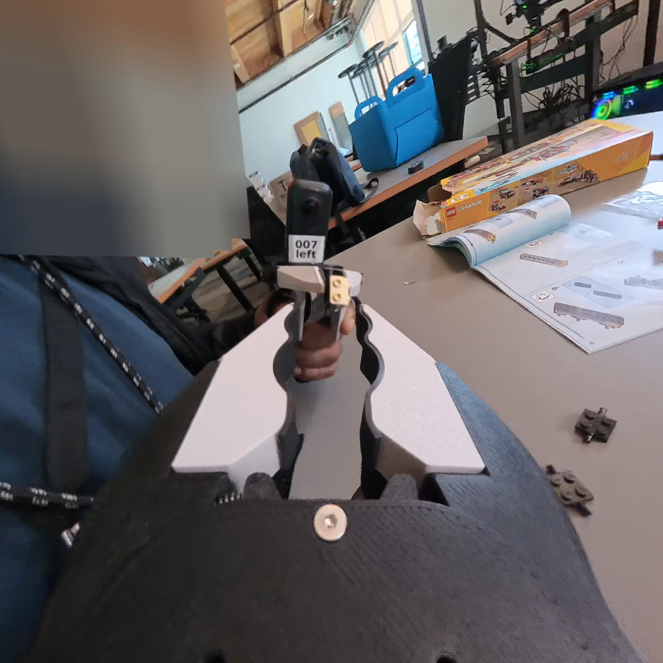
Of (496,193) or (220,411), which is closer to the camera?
(220,411)

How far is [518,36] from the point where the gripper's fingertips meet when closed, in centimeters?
413.9

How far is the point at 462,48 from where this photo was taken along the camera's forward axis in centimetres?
112.2

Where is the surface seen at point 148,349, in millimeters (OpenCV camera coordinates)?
(-154, 15, 234)

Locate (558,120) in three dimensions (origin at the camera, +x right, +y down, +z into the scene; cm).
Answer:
(175.1, -162.6, 214.2)

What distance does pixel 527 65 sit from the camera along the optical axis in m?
1.96

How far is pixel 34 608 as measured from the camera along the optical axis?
116 mm

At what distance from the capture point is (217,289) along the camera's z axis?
467.8cm

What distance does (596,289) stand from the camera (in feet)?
0.86

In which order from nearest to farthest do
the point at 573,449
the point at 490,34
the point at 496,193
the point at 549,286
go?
1. the point at 573,449
2. the point at 549,286
3. the point at 496,193
4. the point at 490,34

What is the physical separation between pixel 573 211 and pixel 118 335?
1.802ft

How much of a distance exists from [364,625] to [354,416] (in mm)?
241

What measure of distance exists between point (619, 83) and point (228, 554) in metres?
2.92

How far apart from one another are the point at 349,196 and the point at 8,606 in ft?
3.64

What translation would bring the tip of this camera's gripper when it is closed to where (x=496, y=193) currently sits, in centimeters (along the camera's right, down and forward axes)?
(26.8, -20.8, 29.7)

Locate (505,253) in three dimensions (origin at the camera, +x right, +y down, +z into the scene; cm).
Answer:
(23.0, -10.3, 36.9)

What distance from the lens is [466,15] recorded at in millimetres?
3320

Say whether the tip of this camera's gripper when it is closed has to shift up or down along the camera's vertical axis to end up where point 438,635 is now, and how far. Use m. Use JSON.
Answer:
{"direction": "down", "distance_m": 0.058}

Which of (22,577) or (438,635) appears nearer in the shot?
(438,635)

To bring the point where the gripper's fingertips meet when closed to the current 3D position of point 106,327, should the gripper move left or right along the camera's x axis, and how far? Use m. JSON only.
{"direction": "left", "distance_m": 0.171}

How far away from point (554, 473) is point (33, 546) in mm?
271

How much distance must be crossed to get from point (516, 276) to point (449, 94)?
1.37 metres

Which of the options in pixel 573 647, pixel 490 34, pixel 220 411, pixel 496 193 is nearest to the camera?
pixel 573 647

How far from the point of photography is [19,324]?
0.16 meters

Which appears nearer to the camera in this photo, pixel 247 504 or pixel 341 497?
pixel 247 504

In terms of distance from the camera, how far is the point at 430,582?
1.73 inches

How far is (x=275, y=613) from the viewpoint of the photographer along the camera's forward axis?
4.1 centimetres
